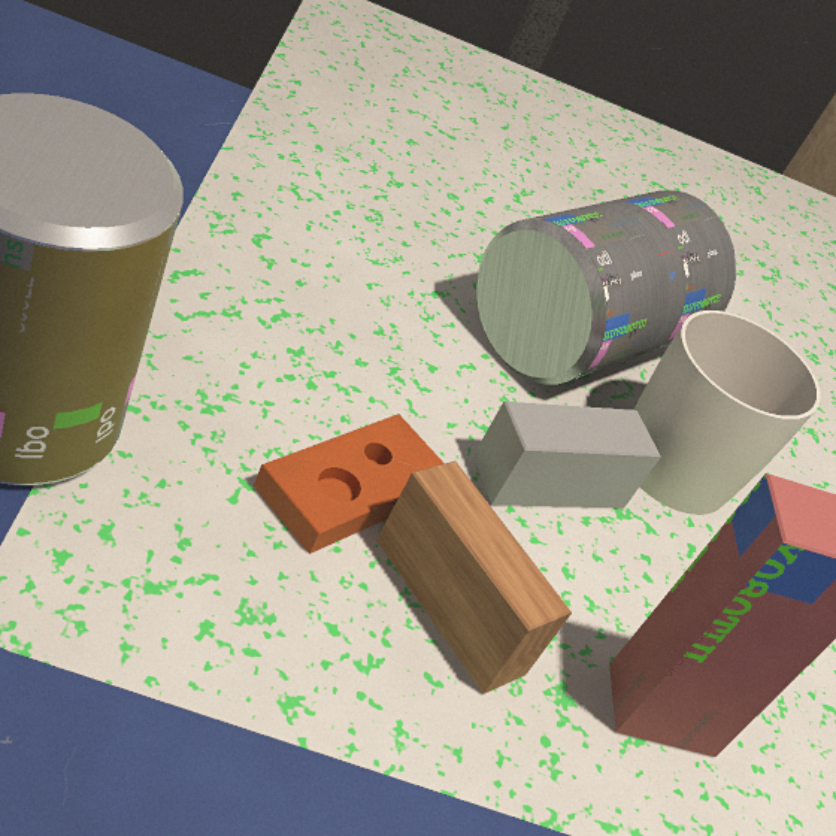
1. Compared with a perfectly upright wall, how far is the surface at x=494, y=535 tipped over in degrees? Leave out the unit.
90
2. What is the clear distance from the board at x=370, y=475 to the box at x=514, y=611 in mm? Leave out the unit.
6
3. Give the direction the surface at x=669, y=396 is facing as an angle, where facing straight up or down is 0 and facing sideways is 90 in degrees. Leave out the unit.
87
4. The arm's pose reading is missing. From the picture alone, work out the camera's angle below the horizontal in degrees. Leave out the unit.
40
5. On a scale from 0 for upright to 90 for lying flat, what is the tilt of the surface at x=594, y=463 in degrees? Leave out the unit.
0
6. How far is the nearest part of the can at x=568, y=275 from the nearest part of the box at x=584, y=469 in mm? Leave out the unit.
26
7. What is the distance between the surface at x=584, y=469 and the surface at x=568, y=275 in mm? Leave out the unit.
85
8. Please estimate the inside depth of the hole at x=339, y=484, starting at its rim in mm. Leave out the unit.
6
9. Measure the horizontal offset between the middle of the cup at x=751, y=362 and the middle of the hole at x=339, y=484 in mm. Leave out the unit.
174
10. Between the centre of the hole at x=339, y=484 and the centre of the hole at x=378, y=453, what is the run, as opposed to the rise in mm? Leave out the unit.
25
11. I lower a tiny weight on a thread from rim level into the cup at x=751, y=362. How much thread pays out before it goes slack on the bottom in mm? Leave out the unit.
64
